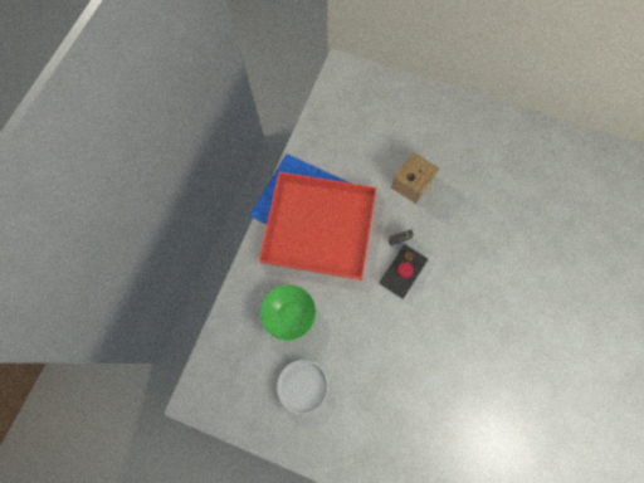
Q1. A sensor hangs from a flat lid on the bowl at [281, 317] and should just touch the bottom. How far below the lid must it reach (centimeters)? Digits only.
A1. 4

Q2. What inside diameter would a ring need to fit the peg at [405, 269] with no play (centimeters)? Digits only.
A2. 4

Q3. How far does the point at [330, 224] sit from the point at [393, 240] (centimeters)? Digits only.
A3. 17

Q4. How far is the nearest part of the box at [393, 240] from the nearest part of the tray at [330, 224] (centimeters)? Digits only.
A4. 5

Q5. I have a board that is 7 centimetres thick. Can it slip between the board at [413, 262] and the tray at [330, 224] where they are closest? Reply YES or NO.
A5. NO

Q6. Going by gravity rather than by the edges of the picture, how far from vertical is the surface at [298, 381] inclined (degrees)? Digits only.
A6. 90

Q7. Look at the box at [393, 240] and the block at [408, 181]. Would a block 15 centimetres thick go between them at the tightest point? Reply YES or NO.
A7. NO

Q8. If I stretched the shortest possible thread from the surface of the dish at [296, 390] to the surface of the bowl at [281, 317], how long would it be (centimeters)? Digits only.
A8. 5

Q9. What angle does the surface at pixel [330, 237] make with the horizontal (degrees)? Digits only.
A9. 0

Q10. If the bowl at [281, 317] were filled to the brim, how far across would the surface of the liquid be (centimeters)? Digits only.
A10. 13

